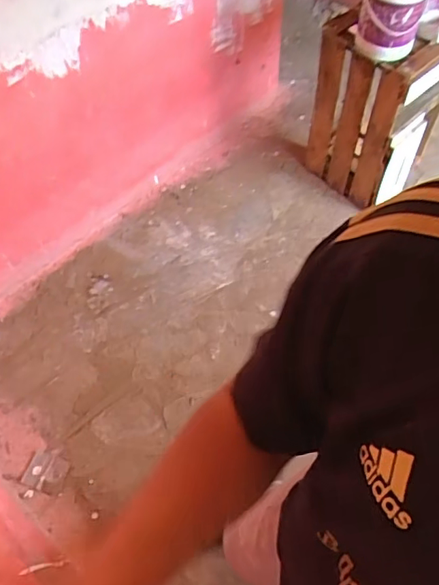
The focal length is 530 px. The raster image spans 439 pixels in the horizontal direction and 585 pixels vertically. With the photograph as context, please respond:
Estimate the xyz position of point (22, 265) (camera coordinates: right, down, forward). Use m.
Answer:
(-0.653, -0.087, 1.782)

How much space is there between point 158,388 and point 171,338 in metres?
0.17

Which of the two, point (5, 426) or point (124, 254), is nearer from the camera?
point (5, 426)

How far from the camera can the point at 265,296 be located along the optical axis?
70.03 inches

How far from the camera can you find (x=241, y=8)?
1.83 m

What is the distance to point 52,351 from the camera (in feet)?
5.55

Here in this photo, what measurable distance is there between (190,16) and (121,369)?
1089 mm

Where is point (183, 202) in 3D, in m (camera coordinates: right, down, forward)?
(-0.134, -0.335, 2.003)

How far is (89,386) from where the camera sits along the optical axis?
158.1cm

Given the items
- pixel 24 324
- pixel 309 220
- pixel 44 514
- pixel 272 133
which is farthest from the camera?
pixel 272 133

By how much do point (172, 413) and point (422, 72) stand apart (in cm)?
125.8

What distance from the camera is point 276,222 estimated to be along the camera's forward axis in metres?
1.93

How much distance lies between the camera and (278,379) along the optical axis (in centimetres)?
43.9

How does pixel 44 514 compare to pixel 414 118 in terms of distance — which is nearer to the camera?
pixel 44 514

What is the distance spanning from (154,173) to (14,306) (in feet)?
2.31

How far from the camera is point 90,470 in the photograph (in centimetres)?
147.3

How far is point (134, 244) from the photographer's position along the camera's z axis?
185.7 centimetres

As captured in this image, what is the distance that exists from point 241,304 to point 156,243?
0.43 meters

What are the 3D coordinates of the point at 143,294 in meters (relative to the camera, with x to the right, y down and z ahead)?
(-0.248, 0.009, 1.749)

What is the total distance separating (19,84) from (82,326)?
28.46 inches

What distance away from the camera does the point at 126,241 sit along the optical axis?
72.86 inches

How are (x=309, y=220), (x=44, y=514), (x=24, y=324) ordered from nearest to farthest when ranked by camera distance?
(x=44, y=514)
(x=24, y=324)
(x=309, y=220)

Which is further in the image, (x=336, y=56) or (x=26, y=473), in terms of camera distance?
(x=336, y=56)
